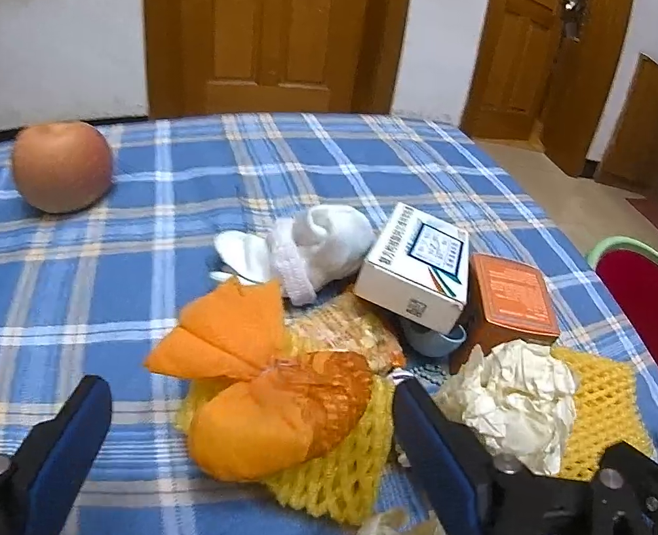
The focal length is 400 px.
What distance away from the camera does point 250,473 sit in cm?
10.4

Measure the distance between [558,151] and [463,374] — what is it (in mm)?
2563

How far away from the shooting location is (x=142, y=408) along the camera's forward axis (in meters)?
0.15

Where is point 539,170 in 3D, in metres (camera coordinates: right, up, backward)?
(1.180, 0.519, -1.962)

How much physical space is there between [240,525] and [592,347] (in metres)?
0.24

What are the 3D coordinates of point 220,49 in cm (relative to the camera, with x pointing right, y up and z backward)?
(-41.9, 92.2, -147.4)

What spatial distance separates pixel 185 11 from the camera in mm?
1322

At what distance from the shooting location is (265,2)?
1378mm

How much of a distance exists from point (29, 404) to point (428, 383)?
19.2cm

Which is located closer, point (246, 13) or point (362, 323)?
point (362, 323)

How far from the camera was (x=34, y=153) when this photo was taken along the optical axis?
201 mm

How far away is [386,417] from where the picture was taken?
0.14 metres

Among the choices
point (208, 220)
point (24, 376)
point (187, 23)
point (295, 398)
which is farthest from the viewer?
point (187, 23)

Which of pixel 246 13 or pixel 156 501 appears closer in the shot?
pixel 156 501

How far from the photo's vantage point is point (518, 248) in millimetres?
293

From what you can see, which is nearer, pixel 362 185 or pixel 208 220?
pixel 208 220

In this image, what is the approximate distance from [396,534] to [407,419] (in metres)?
0.04

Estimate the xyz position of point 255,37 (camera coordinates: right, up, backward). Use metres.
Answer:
(-0.269, 0.966, -1.470)

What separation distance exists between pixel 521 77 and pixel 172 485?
2.48 meters

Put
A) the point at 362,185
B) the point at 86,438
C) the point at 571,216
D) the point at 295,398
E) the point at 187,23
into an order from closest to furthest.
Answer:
1. the point at 86,438
2. the point at 295,398
3. the point at 362,185
4. the point at 187,23
5. the point at 571,216

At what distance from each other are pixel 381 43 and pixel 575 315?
4.830ft

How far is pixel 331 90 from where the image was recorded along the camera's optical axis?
1.70 m

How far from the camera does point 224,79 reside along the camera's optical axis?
157.2 cm
